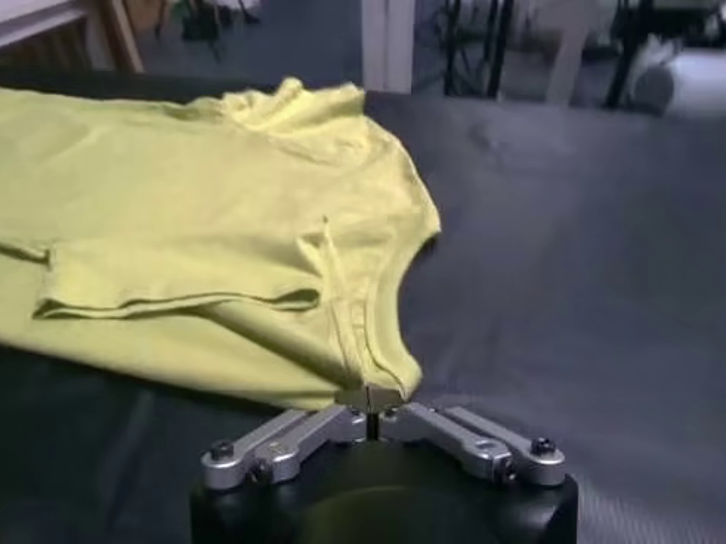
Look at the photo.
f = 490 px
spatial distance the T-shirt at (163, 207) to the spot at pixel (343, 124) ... 19.7 cm
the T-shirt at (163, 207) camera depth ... 37.8 cm
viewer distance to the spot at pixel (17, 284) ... 31.2 cm
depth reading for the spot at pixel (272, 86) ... 57.2 cm
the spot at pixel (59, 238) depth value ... 34.9 cm
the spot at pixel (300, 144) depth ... 45.2 cm
